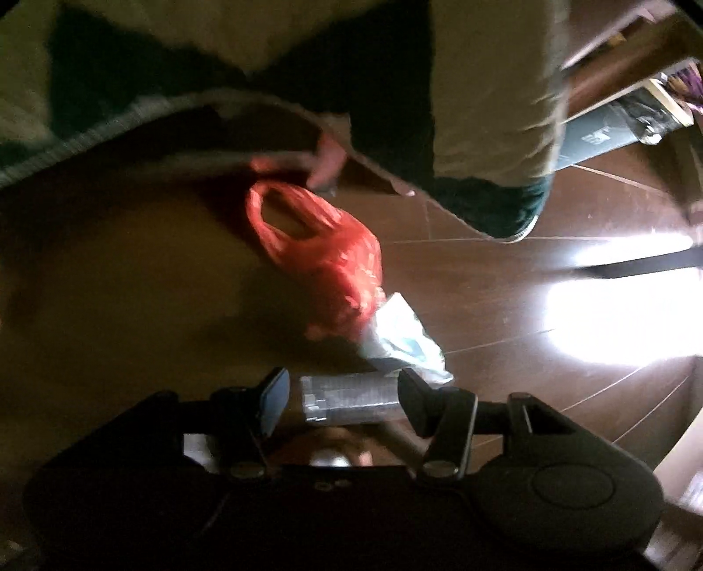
1. If I'm looking through this camera, how far away is the point at (465,352)? Answer in millimeters.
409 mm
2. How far back from the lens is the glossy brown floor near (527,286)? Answer in millimeters.
435 mm
3. distance the point at (458,47) and the point at (360,429)
Answer in millimeters.
348 mm
4. If I'm looking through this camera, how far away is the red plastic bag? Answer in millimeters.
353 mm
